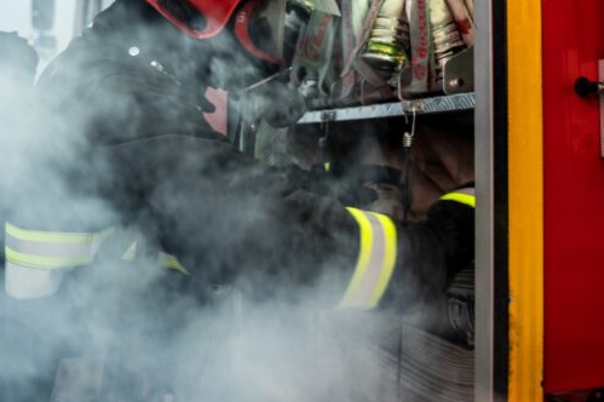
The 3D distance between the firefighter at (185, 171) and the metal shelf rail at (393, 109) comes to 1.5 feet.
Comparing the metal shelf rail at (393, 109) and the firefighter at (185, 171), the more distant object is the metal shelf rail.
